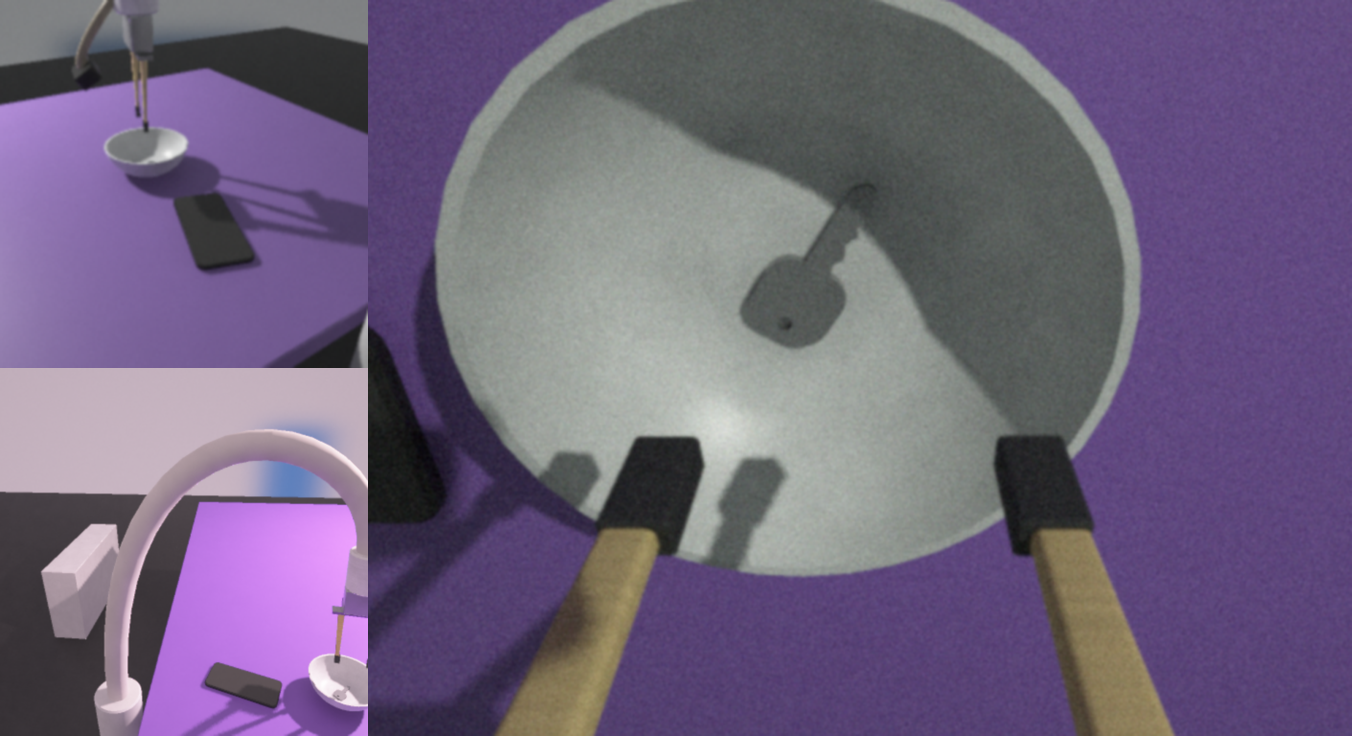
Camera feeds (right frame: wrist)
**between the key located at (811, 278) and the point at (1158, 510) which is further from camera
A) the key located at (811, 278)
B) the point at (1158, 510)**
B

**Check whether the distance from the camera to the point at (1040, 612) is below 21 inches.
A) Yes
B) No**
A

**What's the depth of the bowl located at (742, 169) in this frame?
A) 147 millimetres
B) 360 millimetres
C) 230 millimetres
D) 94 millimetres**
A

